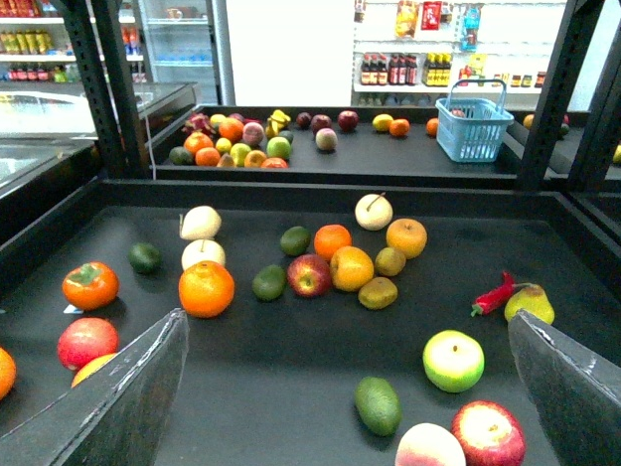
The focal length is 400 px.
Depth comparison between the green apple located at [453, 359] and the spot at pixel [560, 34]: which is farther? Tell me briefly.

The spot at pixel [560, 34].

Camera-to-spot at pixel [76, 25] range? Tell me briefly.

That's 84.3 cm.

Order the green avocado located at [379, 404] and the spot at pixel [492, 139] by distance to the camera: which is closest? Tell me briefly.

I'd say the green avocado located at [379, 404].

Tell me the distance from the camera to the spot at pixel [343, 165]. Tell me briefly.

The spot at pixel [343, 165] sits about 131.5 cm away.

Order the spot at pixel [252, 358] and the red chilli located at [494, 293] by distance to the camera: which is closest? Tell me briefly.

the spot at pixel [252, 358]

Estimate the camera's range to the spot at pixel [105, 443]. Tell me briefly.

Depth: 6.8 cm.

